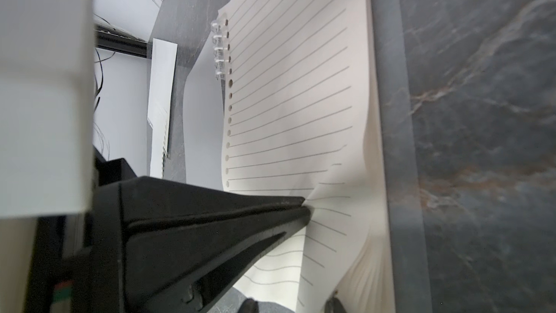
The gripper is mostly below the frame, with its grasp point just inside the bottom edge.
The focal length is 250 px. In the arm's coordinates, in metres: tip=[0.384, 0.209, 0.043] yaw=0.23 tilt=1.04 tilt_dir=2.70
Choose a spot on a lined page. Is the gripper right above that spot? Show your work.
Lined page: at (297, 30)
Spot straight below the gripper: (292, 310)
Offset right in the picture ≈ -0.026 m
Offset up in the picture ≈ 0.125 m
Picture right, in the arm's axes = (cos(yaw), sin(yaw)) = (cos(0.23), sin(0.23)) = (0.974, 0.228)
Picture up, in the arm's axes = (-sin(yaw), cos(yaw)) = (-0.228, 0.974)
Move = offset right * picture right + offset up * picture up = -0.026 * (0.974, 0.228) + 0.125 * (-0.228, 0.974) = (-0.054, 0.116) m
New position = tip + move = (0.384, 0.209) + (-0.054, 0.116) = (0.330, 0.325) m
Length of the move = sqrt((-0.054)^2 + 0.116^2) = 0.128 m
Lined up (within 0.02 m)? 0.128 >= 0.02, so no
